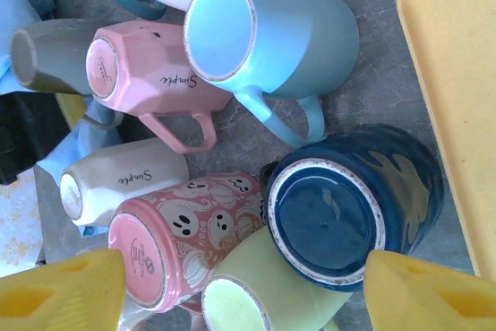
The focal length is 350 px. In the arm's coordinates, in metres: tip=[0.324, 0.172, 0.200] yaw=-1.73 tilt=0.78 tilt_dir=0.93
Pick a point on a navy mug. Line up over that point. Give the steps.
Navy mug: at (359, 191)
Where the gripper would land: (387, 185)
Error right in the picture ≈ -0.011 m
Error up in the picture ≈ -0.004 m
Picture right, in the arm's axes = (cos(yaw), sin(yaw)) = (cos(-1.73), sin(-1.73)) = (-0.159, -0.987)
Picture up, in the arm's axes = (-sin(yaw), cos(yaw)) = (0.987, -0.159)
Move = error right × picture right + error up × picture up = -0.011 × (-0.159, -0.987) + (-0.004) × (0.987, -0.159) = (-0.002, 0.011) m
Target = tip + move = (0.324, 0.172) + (-0.002, 0.011) = (0.322, 0.183) m
Length of the move = √((-0.002)² + 0.011²) = 0.011 m
Already lined up (within 0.02 m)? 0.011 < 0.02, so yes
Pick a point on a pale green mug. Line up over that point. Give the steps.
Pale green mug: at (261, 308)
Where the gripper would land: (387, 185)
Error right in the picture ≈ -0.059 m
Error up in the picture ≈ -0.079 m
Picture right, in the arm's axes = (cos(yaw), sin(yaw)) = (cos(-1.73), sin(-1.73)) = (-0.159, -0.987)
Picture up, in the arm's axes = (-sin(yaw), cos(yaw)) = (0.987, -0.159)
Move = error right × picture right + error up × picture up = -0.059 × (-0.159, -0.987) + (-0.079) × (0.987, -0.159) = (-0.069, 0.071) m
Target = tip + move = (0.324, 0.172) + (-0.069, 0.071) = (0.255, 0.243) m
Length of the move = √((-0.069)² + 0.071²) = 0.099 m
Already lined up (within 0.02 m)? 0.099 ≥ 0.02, so no
